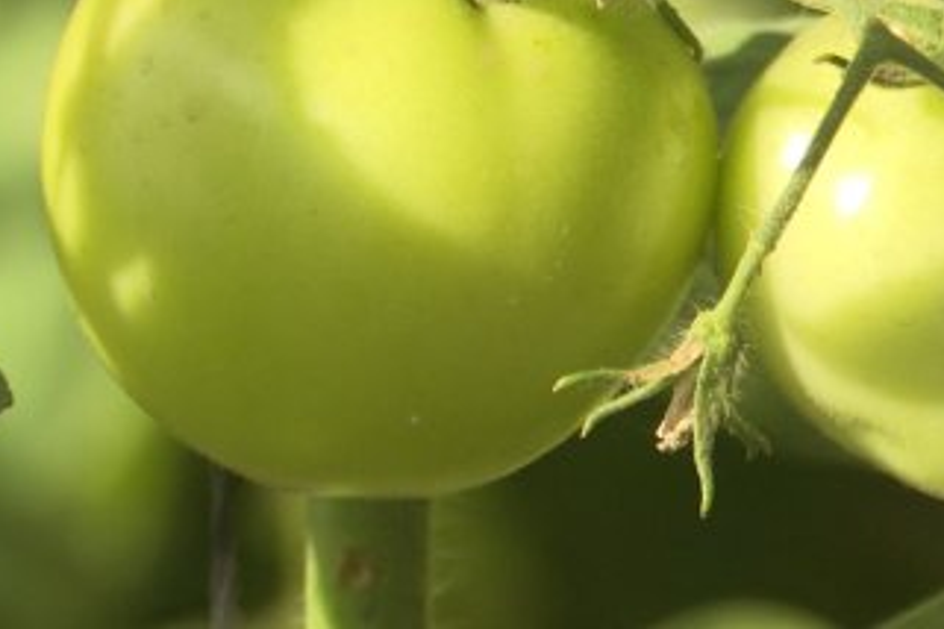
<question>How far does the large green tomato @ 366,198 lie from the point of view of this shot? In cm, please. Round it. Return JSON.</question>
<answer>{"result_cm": 45}</answer>
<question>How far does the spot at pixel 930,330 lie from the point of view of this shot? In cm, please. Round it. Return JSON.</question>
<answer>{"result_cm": 47}</answer>
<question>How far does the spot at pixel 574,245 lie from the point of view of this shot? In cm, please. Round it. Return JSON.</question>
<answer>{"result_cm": 46}</answer>
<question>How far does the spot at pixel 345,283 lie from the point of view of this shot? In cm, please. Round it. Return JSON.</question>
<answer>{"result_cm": 46}</answer>
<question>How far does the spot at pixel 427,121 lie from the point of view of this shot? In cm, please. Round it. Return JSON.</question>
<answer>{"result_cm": 46}</answer>
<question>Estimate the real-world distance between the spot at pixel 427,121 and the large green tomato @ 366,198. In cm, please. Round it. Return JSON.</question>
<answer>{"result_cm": 1}</answer>
